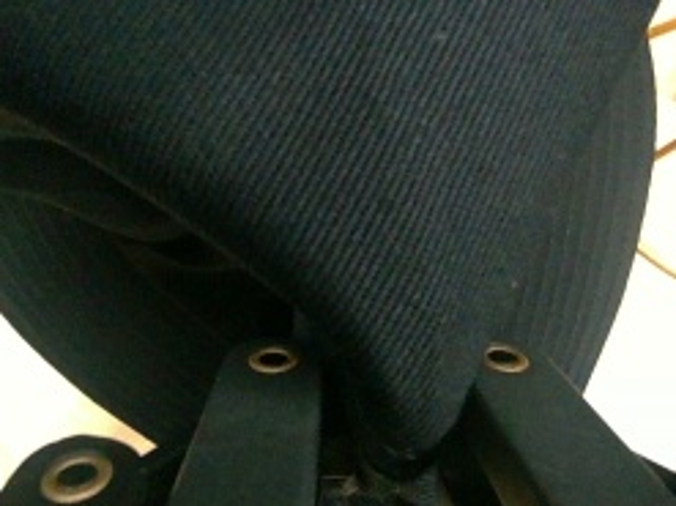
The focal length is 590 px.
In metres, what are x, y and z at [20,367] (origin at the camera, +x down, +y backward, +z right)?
(0.067, -0.335, -0.186)

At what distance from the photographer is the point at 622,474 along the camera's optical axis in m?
0.061

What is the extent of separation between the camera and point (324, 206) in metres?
0.065

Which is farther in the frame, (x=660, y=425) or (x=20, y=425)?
(x=660, y=425)

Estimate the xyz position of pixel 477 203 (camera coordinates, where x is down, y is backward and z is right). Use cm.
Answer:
(-0.6, -6.9, 1.6)

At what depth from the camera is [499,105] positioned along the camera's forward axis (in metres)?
0.069

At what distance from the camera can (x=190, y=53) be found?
63 mm

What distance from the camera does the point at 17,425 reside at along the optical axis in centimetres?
32.6

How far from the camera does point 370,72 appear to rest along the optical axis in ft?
0.212

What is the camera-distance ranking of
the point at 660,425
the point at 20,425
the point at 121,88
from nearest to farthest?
the point at 121,88 < the point at 20,425 < the point at 660,425

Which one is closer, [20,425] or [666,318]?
[20,425]

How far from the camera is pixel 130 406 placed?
5.18 inches

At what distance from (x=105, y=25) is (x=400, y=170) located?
0.118 ft

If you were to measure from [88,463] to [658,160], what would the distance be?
1.622 ft

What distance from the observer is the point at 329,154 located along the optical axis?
65 millimetres

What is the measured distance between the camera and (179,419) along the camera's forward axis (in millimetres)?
133

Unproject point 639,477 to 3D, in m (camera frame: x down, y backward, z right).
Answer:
(0.022, -0.060, 0.029)

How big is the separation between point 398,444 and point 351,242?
0.028 meters

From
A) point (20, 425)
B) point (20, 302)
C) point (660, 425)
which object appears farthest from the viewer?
point (660, 425)

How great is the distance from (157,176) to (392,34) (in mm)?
30

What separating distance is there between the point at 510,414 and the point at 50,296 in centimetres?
10.5
